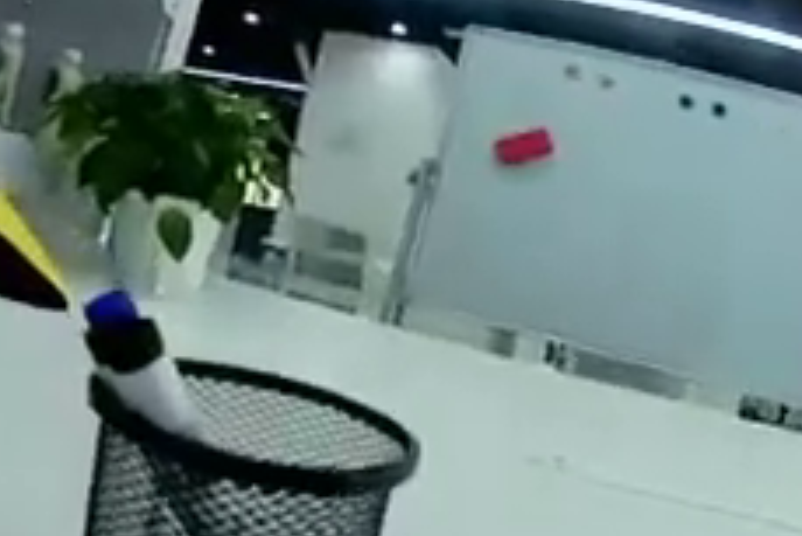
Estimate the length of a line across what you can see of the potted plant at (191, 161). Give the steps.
Physical span ≈ 29.0 cm
Opposite edges: (95, 206), (279, 121)
Span in pixels = √((279 - 95)² + (206 - 121)²) = 203 px
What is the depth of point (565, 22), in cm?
487.1
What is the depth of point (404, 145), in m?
5.286
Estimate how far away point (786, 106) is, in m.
1.275
